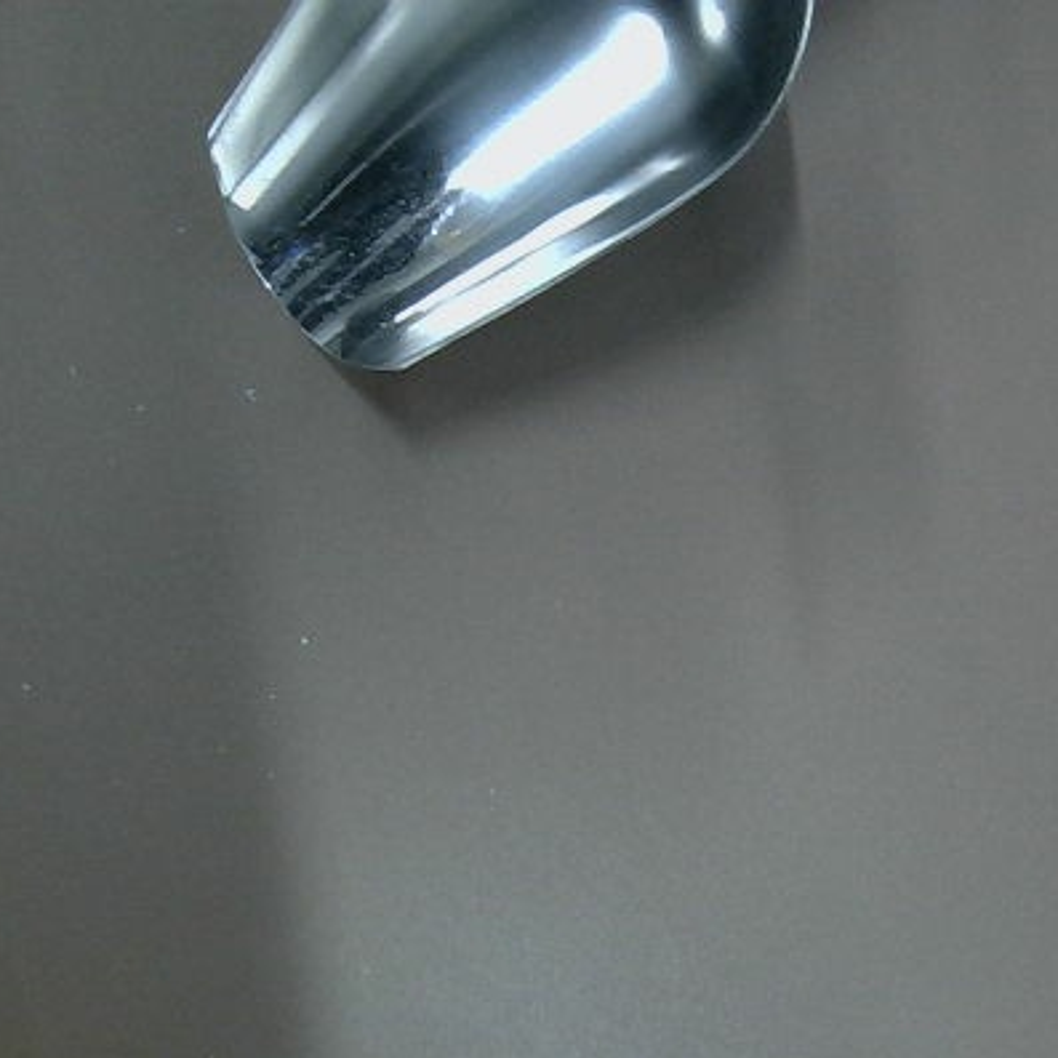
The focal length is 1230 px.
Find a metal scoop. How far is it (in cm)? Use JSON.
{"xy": [427, 158], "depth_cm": 28.4}
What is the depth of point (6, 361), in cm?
30.4
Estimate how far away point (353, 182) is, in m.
0.286
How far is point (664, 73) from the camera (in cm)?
28.0
